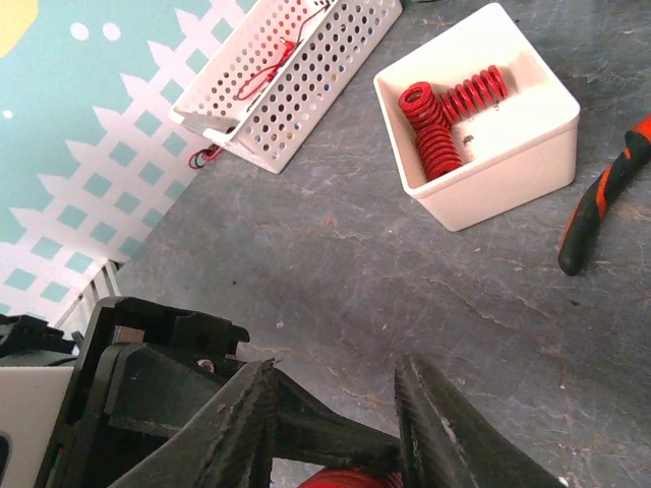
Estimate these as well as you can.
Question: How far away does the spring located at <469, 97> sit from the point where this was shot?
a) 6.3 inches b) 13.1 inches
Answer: b

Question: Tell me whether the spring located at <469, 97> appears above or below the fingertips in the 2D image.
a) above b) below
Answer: a

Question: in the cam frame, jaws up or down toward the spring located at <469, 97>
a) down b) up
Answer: b

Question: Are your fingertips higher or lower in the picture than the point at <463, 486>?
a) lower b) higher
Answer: b

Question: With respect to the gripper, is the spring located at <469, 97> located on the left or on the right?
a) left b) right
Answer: b

